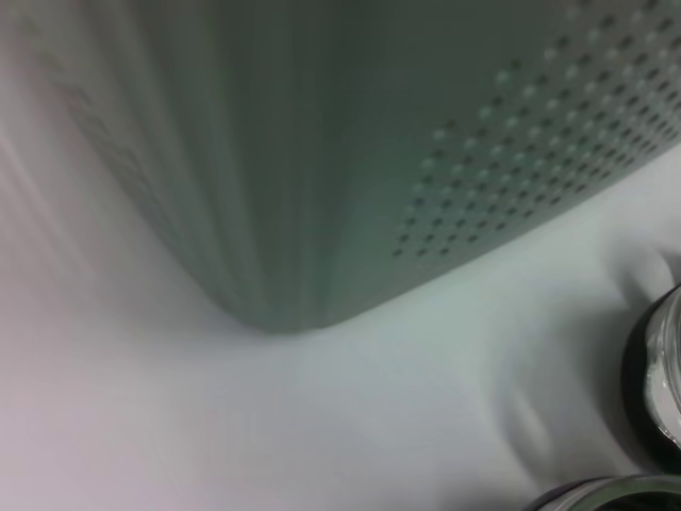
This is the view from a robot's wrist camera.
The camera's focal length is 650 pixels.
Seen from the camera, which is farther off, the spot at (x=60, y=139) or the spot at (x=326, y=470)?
spot at (x=60, y=139)
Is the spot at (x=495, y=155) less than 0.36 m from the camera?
Yes.
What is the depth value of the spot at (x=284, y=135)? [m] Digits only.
0.107
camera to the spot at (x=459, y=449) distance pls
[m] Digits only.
0.210
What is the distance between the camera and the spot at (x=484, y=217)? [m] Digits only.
0.191
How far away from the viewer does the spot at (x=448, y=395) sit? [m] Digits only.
0.216
